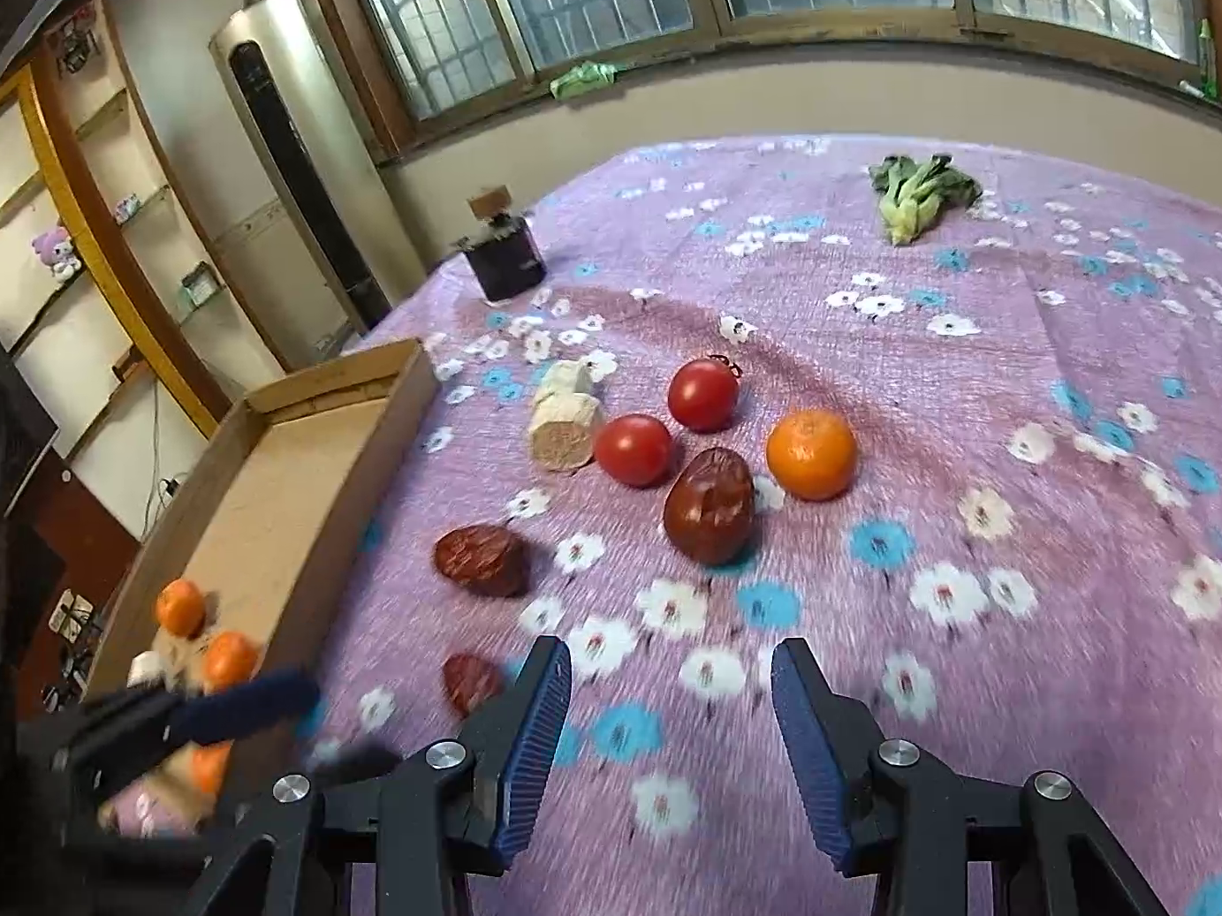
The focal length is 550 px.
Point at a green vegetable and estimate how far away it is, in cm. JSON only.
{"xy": [911, 191], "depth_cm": 32.2}
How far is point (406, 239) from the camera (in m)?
1.660
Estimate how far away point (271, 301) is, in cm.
157.4
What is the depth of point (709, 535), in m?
0.179
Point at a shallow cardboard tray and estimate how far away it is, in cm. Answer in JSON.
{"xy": [268, 521], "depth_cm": 28.4}
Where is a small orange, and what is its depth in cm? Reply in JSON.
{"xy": [813, 450], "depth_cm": 18.6}
